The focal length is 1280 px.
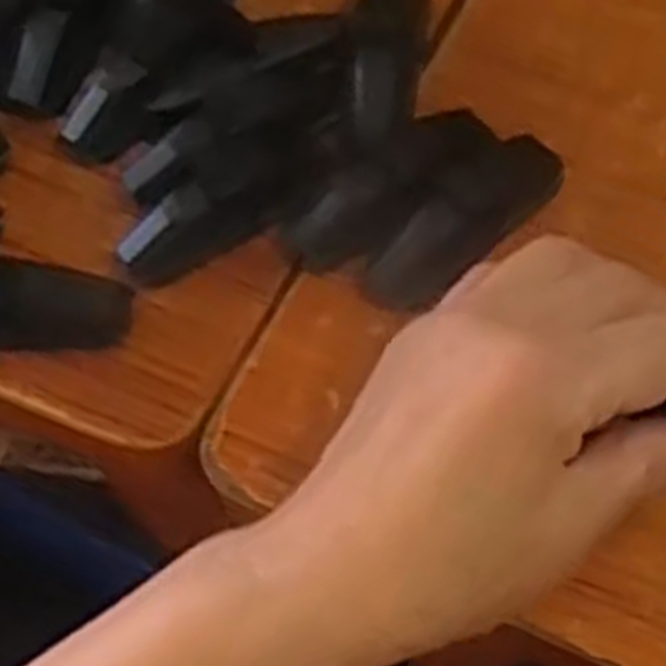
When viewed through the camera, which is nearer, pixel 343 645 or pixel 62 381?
pixel 343 645

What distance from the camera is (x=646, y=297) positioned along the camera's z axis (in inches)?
13.54

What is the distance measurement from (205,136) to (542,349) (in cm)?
15.7

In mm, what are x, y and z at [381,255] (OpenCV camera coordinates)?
(15, -24, 402)

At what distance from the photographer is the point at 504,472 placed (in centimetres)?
31.1

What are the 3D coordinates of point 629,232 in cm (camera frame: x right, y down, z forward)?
(9.6, -3.3, 40.8)

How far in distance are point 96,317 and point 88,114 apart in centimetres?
8.2

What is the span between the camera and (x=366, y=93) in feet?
1.401

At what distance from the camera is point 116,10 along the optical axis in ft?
1.521

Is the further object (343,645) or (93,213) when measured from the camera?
(93,213)

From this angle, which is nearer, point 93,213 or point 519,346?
point 519,346

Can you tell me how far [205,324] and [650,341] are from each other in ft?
0.498

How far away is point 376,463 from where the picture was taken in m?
0.324

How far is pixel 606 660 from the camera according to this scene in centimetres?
34.0

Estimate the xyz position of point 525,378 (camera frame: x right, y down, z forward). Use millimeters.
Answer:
(47, 11, 310)

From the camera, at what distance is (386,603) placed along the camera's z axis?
1.016 ft

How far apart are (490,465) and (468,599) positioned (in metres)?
0.035

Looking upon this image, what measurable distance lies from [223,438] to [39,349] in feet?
0.223

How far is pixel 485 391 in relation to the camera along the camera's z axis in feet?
1.022

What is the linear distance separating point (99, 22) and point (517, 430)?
0.770 ft

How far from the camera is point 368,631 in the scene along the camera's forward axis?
1.021 feet
